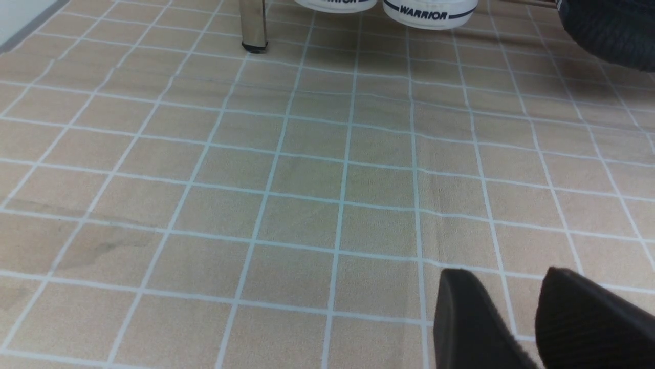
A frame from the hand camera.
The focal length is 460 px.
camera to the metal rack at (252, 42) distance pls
16.8 in.

